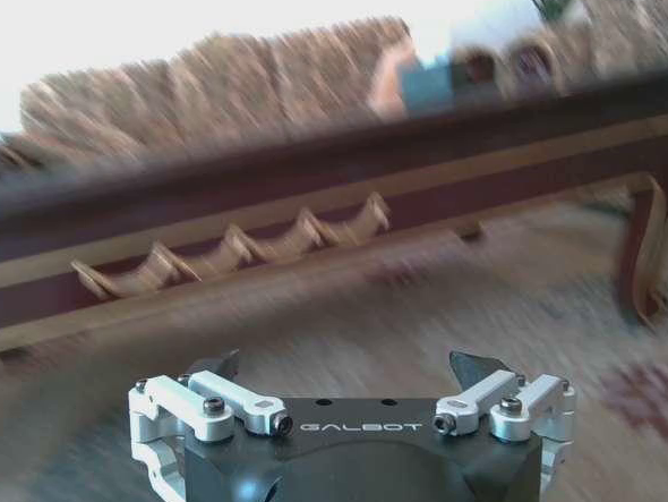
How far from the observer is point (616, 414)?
2.275 feet

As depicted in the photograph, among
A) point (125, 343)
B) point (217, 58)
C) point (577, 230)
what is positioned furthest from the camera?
point (217, 58)

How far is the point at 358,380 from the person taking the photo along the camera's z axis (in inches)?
35.44

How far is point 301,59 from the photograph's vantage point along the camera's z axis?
227.8cm

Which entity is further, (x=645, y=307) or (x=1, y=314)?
(x=645, y=307)

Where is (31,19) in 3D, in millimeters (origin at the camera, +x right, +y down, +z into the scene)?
(-1435, -1096, 2068)

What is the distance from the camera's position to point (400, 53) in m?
2.10

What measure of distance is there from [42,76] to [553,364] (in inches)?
95.64

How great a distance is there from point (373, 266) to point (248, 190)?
91.4 centimetres

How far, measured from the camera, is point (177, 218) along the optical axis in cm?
61.8

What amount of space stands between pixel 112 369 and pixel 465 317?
90.1cm

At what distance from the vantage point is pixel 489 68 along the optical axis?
1.89 meters

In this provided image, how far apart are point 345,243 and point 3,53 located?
2.46m

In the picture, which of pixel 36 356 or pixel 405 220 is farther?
pixel 36 356

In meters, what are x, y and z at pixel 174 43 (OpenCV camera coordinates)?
(-0.870, -1.134, 2.406)

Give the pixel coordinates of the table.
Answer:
[308, 209]

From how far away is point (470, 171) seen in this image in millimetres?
708

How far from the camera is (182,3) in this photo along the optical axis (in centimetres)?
236.8
